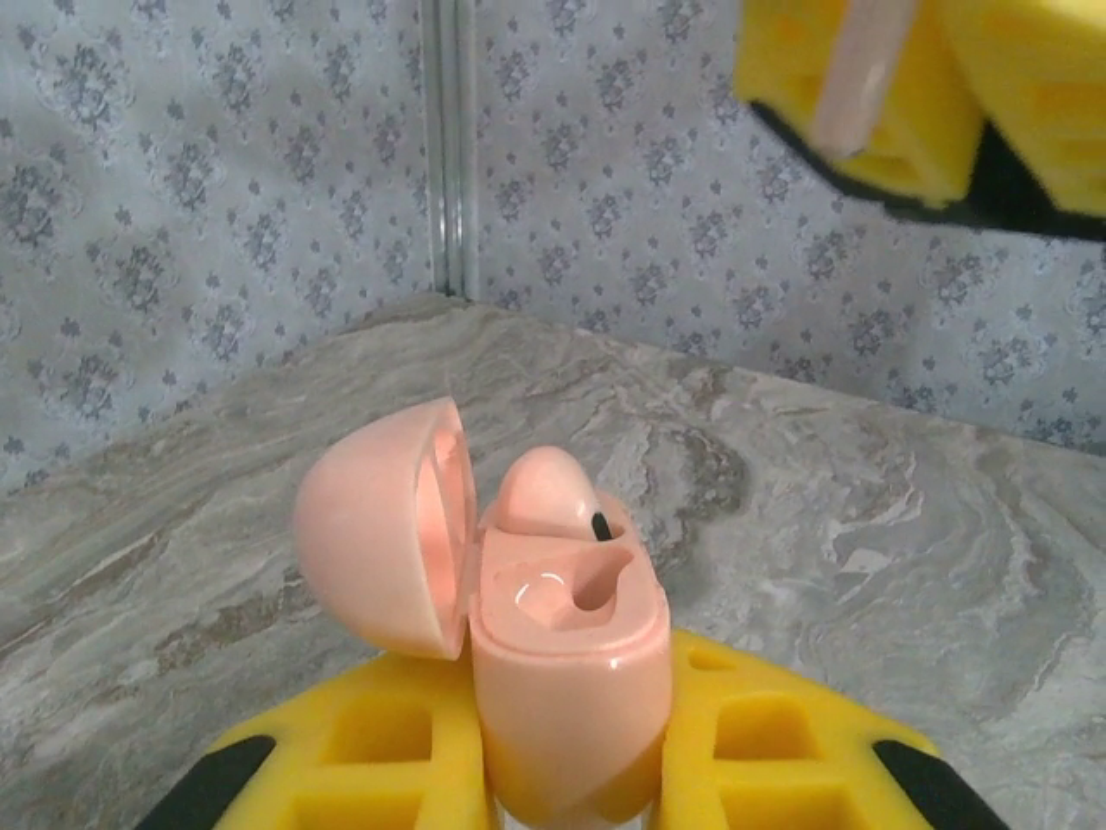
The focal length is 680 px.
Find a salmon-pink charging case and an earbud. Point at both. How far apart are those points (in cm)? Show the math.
Salmon-pink charging case: at (550, 580), depth ≈ 7.4 cm
Earbud: at (546, 493), depth ≈ 8.3 cm
Difference in the image plane ≈ 0.8 cm
Depth difference = 8.3 - 7.4 = 0.9 cm
Straight-line distance = √(difference in the image plane² + depth difference²) = √(0.8² + 0.9²) = 1.2 cm
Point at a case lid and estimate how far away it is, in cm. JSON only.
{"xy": [386, 505], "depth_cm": 6.5}
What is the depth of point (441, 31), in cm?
69.9
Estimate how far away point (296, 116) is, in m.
0.59
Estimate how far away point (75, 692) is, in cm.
31.3
